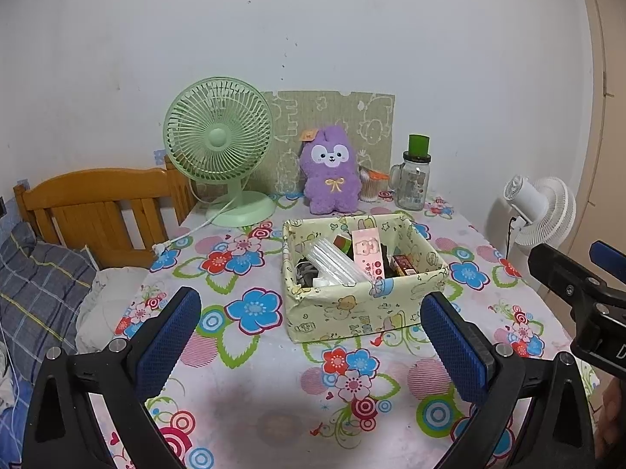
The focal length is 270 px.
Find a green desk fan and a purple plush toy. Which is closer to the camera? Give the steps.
Green desk fan: pixel (218, 125), depth ≈ 44.0 cm
Purple plush toy: pixel (328, 158), depth ≈ 61.9 cm
Comparison: 44.0 < 61.9
Closer to the camera: green desk fan
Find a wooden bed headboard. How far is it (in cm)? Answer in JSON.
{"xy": [82, 201], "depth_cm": 66.9}
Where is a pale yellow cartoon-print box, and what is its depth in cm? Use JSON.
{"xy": [364, 308], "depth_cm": 28.1}
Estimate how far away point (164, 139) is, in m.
0.446
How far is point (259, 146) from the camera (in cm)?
49.6
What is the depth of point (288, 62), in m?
0.597
